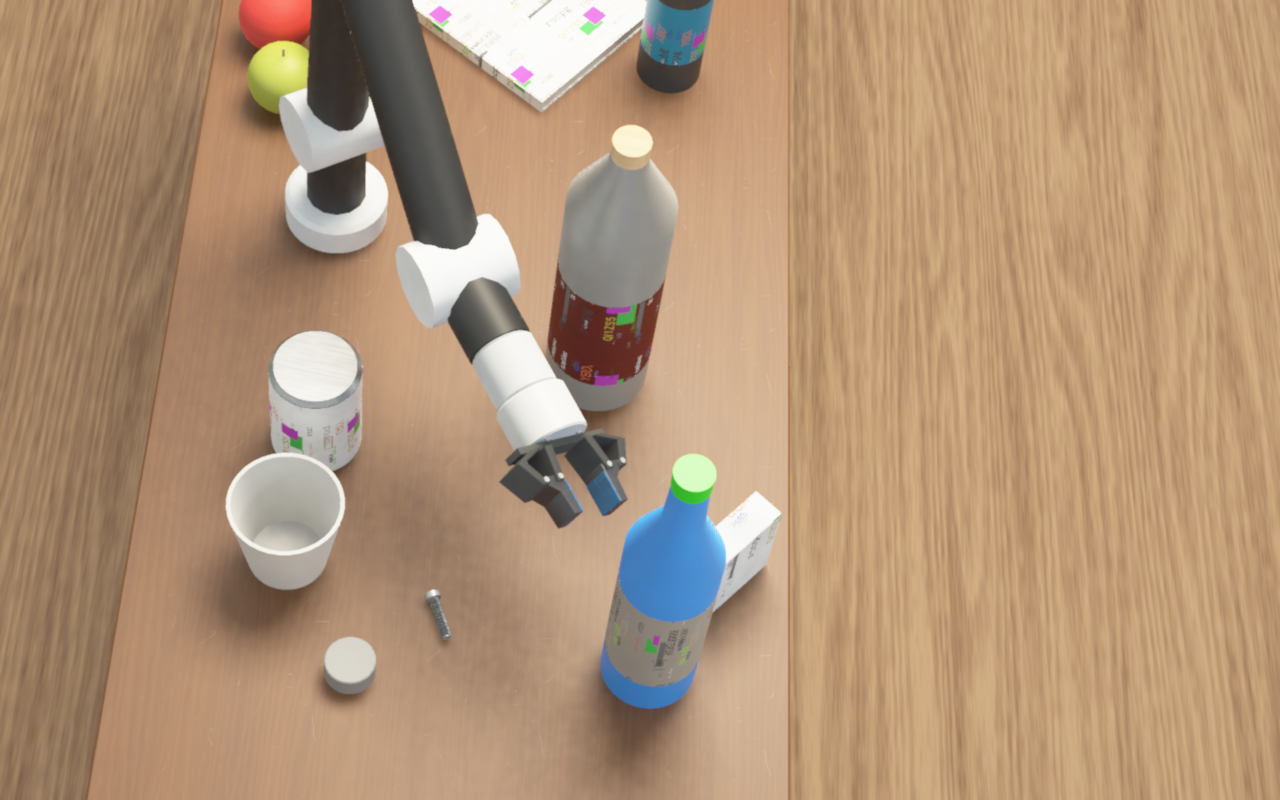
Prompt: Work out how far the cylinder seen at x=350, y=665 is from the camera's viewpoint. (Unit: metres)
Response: 1.84

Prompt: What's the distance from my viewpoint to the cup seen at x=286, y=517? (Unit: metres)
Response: 1.92

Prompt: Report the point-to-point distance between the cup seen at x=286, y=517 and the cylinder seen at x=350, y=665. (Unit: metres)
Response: 0.15

